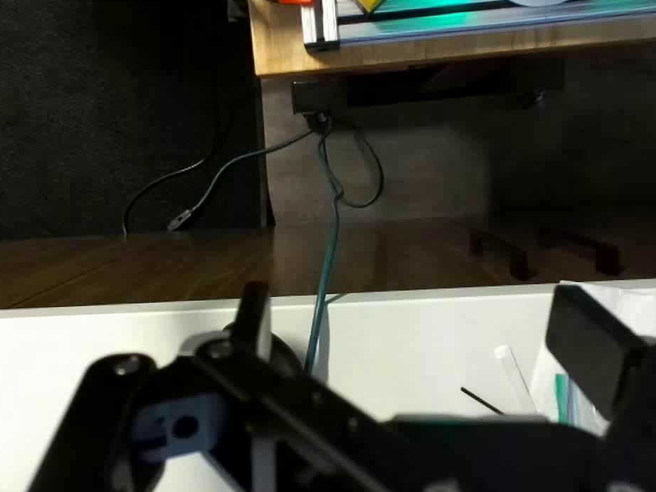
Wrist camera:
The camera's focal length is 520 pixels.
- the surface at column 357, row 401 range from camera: 0.53 metres.
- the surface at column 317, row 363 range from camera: 0.52 metres.
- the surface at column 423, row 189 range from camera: 1.36 metres.
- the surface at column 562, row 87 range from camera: 1.20 metres.
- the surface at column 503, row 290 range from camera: 0.52 metres.
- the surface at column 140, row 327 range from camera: 0.52 metres.
